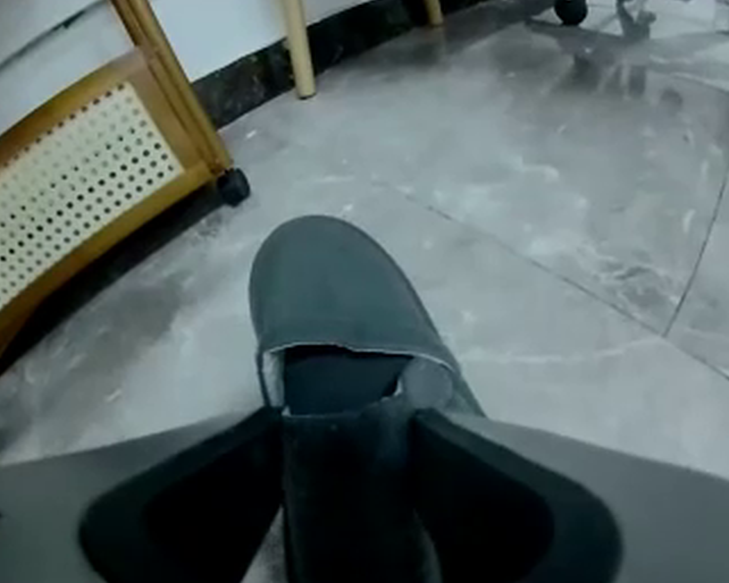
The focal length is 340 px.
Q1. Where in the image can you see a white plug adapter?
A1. not in view

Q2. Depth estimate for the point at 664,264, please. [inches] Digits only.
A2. 7.3

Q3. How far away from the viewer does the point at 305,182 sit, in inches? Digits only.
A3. 13.9

